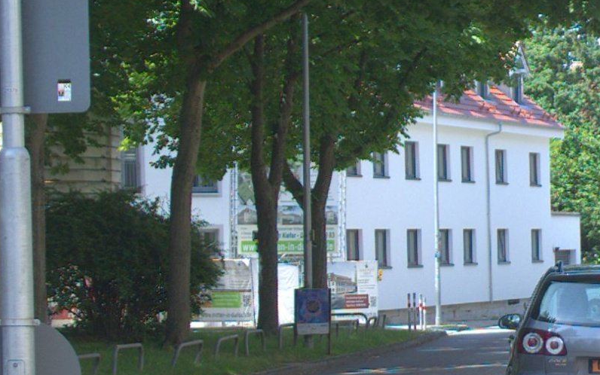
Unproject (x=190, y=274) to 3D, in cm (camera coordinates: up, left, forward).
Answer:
(-154, 196, 4614)

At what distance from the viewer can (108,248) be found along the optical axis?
45.9 meters

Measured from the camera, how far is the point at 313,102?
54423 mm

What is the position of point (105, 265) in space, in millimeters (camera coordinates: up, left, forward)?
(-1379, 3450, 46261)

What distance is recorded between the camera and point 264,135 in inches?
2120

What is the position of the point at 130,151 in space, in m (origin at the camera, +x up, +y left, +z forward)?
(0.89, 4.27, 65.72)

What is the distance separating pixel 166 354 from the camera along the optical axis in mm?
42240

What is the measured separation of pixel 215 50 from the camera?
45.2 metres

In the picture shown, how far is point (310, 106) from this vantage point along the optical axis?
179ft

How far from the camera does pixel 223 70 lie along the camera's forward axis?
148 feet

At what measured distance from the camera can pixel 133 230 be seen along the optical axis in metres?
46.3

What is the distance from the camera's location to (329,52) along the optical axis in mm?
49278
